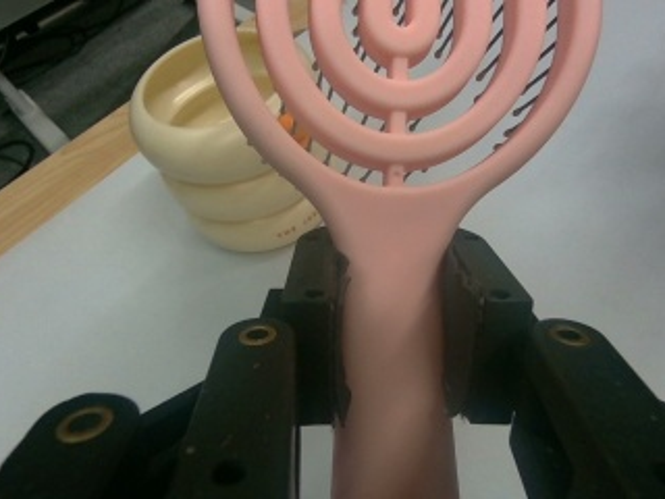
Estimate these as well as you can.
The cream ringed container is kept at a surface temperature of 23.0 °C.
**How far back from the lens is the cream ringed cup at column 206, row 156 (centimeters)?**
About 21.5cm

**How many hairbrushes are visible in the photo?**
One

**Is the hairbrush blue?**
No, it is pink.

**How far into the scene is point column 616, row 57, counting from the camera (centimeters)?**
About 33.4cm

**What is the distance between the camera and the handle at column 393, row 312 (centimeters)?**
About 7.6cm

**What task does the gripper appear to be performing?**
The gripper appears to be holding a pink hairbrush by its handle above a white surface.

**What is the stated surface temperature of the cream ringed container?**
23.0 °C

**which one is more distant point column 94, row 75 or point column 379, row 198**
Point column 94, row 75

